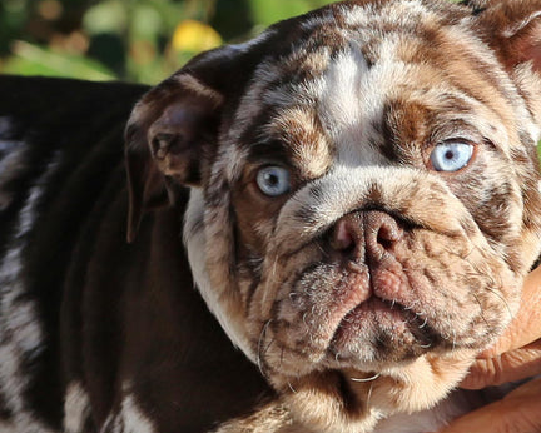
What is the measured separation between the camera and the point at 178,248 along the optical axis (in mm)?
2668

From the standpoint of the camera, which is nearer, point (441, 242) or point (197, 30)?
point (441, 242)

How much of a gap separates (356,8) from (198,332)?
2.00 ft

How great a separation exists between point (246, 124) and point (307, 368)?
17.1 inches

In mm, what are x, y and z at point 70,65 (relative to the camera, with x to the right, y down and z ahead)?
(-552, -415, 4362)

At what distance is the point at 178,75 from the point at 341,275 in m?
0.51

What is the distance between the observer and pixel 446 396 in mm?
2670

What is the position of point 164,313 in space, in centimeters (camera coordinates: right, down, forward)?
(-18, 16, 261)

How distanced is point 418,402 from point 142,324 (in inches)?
19.0

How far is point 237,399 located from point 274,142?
0.42 m

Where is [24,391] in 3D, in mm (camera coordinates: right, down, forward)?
(-471, 333, 2974)

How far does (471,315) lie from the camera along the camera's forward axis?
7.89 feet

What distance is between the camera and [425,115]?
8.13 feet

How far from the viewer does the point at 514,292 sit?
2500 millimetres

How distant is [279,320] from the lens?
93.3 inches

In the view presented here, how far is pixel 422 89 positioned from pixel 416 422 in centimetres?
57

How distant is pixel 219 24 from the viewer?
4884 millimetres

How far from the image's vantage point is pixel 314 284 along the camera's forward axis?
2.35 meters

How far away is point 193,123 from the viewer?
2670mm
